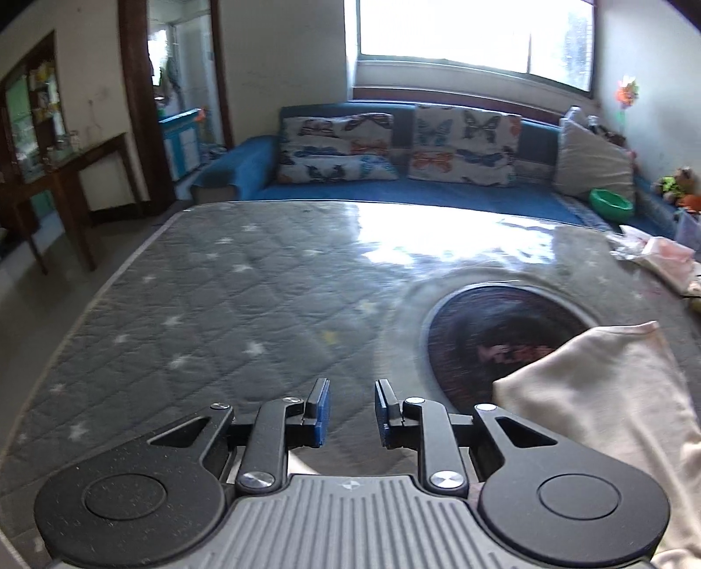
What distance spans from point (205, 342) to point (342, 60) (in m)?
1.893

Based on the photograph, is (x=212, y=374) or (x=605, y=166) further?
(x=605, y=166)

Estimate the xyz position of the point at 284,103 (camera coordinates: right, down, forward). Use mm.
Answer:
(-415, -1244, 1676)

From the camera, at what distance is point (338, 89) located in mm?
1620

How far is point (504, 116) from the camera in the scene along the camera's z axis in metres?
1.438

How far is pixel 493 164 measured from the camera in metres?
1.538

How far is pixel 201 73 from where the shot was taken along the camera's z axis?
2728mm

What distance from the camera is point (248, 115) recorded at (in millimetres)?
1726

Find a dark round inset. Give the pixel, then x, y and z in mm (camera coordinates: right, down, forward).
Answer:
[504, 333], at (170, 29, 337)

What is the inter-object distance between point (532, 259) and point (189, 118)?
352.1 centimetres

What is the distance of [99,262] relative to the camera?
1782mm

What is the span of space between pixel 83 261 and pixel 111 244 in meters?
0.272

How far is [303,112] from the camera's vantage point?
1618 mm

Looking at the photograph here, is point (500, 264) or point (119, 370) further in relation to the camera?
point (500, 264)

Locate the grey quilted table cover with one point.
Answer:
(219,307)

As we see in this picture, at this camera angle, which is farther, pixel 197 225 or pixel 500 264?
pixel 197 225

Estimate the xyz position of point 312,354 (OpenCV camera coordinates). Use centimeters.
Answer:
(-3.9, 4.6, 31.7)

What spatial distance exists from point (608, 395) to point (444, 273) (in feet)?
0.848

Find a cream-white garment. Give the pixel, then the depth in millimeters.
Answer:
[614, 394], 254 millimeters

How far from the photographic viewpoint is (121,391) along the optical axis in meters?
0.275
